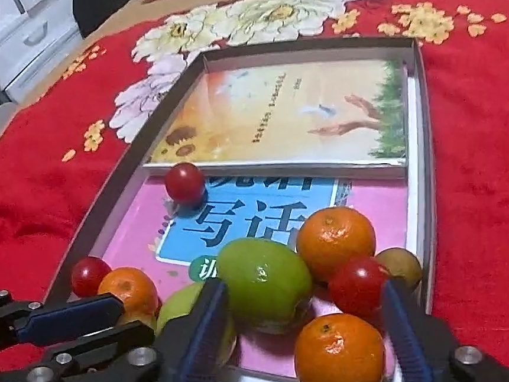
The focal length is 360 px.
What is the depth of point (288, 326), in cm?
16.5
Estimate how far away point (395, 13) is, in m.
0.378
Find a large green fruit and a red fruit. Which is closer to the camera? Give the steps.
Large green fruit: at (268, 280), depth ≈ 16.3 cm
Red fruit: at (87, 275), depth ≈ 19.4 cm
Depths: 16.3 < 19.4
Answer: large green fruit
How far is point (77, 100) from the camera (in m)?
0.407
